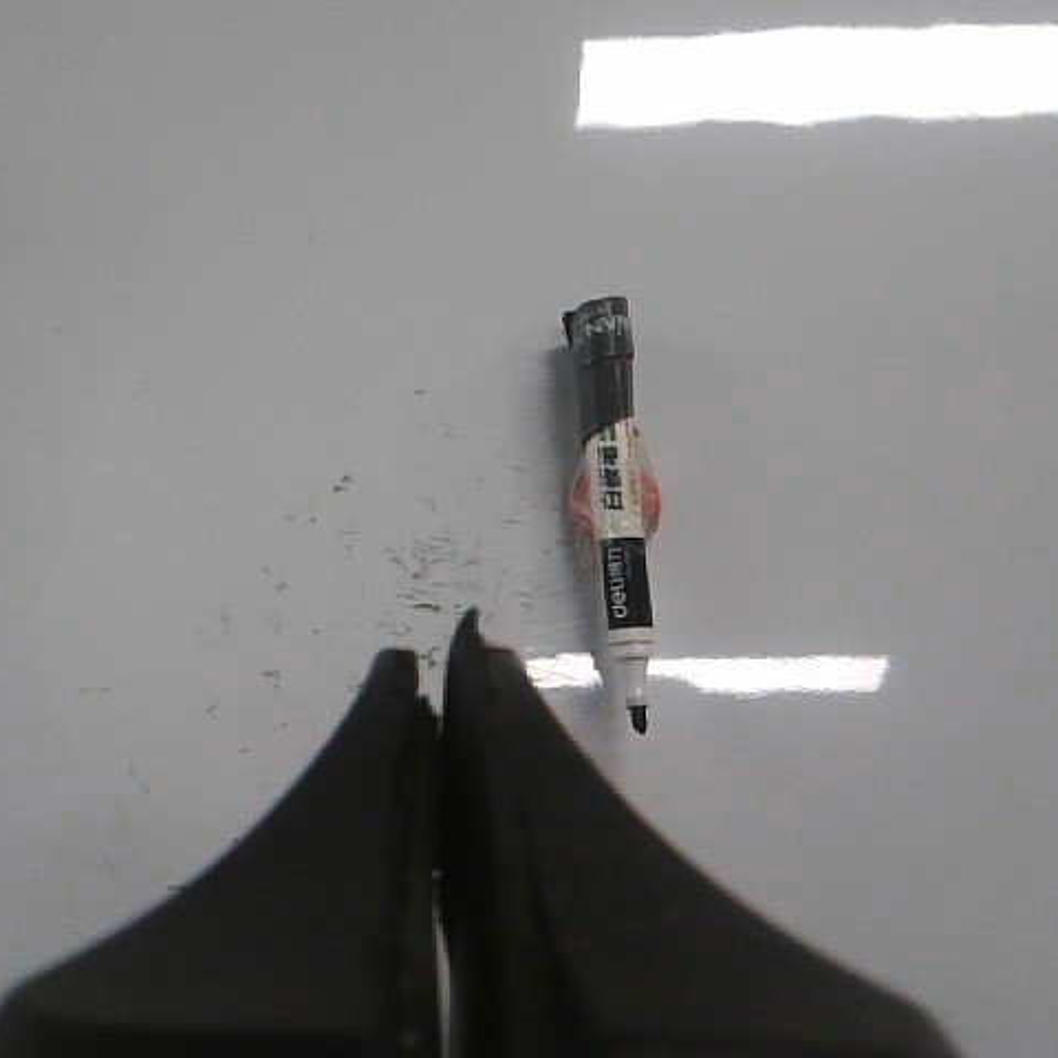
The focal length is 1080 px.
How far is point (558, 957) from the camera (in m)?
0.063
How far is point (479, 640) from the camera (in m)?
0.120
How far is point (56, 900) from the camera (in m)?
0.331
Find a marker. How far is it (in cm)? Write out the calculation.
Location: (613, 505)
Edge pixels: (609, 298), (618, 706)
Span in pixels = √((618 - 609)² + (706 - 298)²) = 408 px
Real span ≈ 13.2 cm
Distance from the camera = focal length · real span / span in pixels = 1080 · 13.2 / 408 = 34.9 cm
